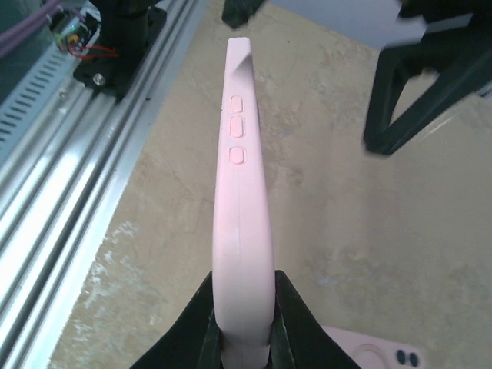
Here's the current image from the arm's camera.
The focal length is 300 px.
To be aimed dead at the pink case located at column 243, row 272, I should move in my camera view up.
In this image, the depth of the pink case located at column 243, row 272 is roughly five centimetres.
